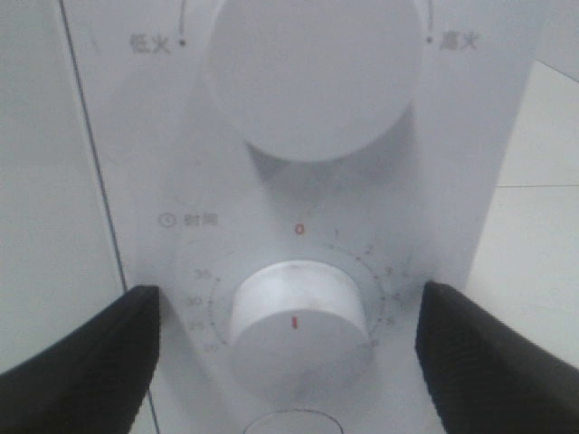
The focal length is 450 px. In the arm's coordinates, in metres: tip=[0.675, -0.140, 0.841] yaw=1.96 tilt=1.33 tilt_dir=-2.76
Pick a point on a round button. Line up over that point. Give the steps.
Round button: pixel (294, 420)
Spot straight below the gripper: (289, 316)
Gap right in the image ~ 0.003 m
Gap up in the image ~ 0.003 m
Image right, in the arm's axes = (cos(yaw), sin(yaw)) = (cos(1.96), sin(1.96)) = (-0.379, 0.925)
Image up, in the arm's axes = (-sin(yaw), cos(yaw)) = (-0.925, -0.379)
Move = gap right * image right + gap up * image up = 0.003 * (-0.379, 0.925) + 0.003 * (-0.925, -0.379) = (-0.004, 0.002) m
Target = tip + move = (0.675, -0.140) + (-0.004, 0.002) = (0.671, -0.138) m
Length of the move = sqrt((-0.004)**2 + 0.002**2) = 0.004 m
Already lined up (within 0.02 m)? 0.004 < 0.02, so yes
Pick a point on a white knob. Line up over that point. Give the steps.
White knob: pixel (298, 334)
Spot straight below the gripper: (289, 316)
Gap right in the image ~ 0.001 m
Gap up in the image ~ -0.010 m
Image right, in the arm's axes = (cos(yaw), sin(yaw)) = (cos(1.96), sin(1.96)) = (-0.379, 0.925)
Image up, in the arm's axes = (-sin(yaw), cos(yaw)) = (-0.925, -0.379)
Move = gap right * image right + gap up * image up = 0.001 * (-0.379, 0.925) + (-0.010) * (-0.925, -0.379) = (0.009, 0.005) m
Target = tip + move = (0.675, -0.140) + (0.009, 0.005) = (0.684, -0.135) m
Length of the move = sqrt(0.009**2 + 0.005**2) = 0.010 m
Already lined up (within 0.02 m)? 0.010 < 0.02, so yes
